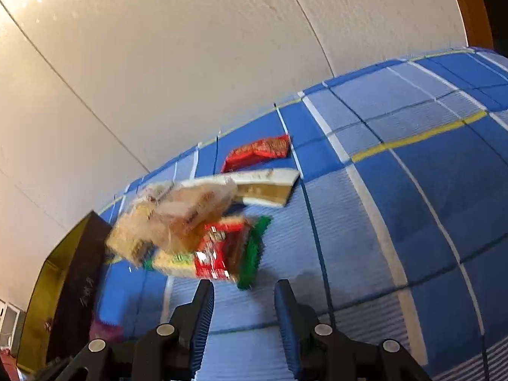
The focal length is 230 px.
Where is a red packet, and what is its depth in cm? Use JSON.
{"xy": [258, 151], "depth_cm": 21.8}
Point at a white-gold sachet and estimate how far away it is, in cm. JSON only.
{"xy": [268, 187], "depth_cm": 18.8}
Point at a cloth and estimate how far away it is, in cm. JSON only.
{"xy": [437, 206], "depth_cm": 10.6}
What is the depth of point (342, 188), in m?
0.16
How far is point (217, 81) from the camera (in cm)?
31.4
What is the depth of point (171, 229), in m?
0.16
